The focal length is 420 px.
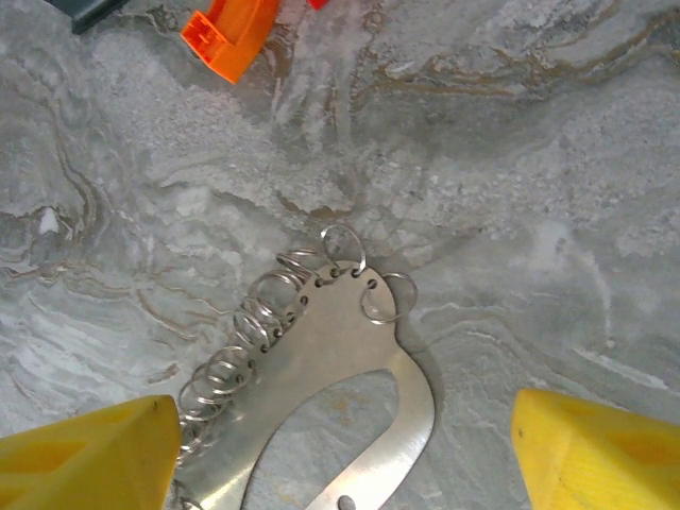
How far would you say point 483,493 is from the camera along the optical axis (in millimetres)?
142

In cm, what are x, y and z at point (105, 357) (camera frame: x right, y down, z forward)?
(-13.6, 5.9, 23.8)

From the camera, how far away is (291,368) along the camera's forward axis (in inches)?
7.11

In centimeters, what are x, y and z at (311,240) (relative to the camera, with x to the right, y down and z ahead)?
(-1.3, -0.7, 18.3)

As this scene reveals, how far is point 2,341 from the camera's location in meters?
0.289

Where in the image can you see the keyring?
(320,341)

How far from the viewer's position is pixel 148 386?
22.0cm

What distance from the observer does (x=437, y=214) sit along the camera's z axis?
0.159 metres

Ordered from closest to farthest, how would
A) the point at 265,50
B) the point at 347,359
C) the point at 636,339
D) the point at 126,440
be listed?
the point at 126,440 < the point at 636,339 < the point at 347,359 < the point at 265,50

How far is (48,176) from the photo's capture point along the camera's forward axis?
0.930 feet

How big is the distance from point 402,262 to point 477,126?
58 millimetres

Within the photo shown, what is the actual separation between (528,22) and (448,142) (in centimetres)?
5.1

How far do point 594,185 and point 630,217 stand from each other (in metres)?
0.015

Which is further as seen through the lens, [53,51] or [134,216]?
[53,51]

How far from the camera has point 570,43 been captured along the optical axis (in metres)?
0.143

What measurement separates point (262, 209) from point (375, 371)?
0.297 ft

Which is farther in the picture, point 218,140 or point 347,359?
point 218,140

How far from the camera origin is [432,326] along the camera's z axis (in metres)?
0.155
